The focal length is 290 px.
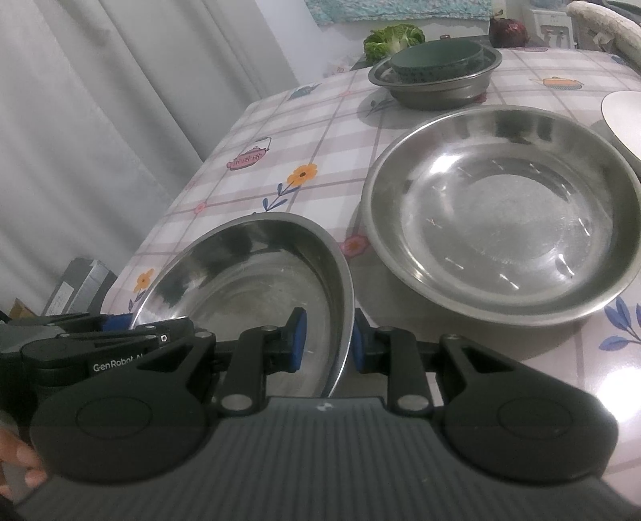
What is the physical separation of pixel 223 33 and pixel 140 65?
0.618 metres

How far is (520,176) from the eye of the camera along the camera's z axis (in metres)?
0.193

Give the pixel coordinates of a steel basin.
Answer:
[436, 86]

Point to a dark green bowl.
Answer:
[436, 60]

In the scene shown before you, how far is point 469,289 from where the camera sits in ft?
0.515

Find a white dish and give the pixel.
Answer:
[625, 120]

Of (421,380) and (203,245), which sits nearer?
(421,380)

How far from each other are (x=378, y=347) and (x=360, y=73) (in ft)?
1.715

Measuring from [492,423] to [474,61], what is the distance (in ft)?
1.069

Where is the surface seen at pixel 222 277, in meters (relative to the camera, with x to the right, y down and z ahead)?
(-0.078, 0.026, 0.216)

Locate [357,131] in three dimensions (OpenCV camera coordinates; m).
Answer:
(0.038, -0.130, 0.331)

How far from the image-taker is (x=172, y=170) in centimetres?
124.7

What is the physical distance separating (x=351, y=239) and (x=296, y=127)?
0.259 metres

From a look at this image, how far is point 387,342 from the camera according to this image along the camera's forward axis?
0.094 m

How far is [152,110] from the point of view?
3.441 feet

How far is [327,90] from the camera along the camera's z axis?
0.481 metres

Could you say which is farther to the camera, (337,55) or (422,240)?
(337,55)

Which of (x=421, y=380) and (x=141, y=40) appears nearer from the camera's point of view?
(x=421, y=380)

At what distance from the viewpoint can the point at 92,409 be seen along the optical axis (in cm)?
4.1

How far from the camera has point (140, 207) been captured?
110.3cm
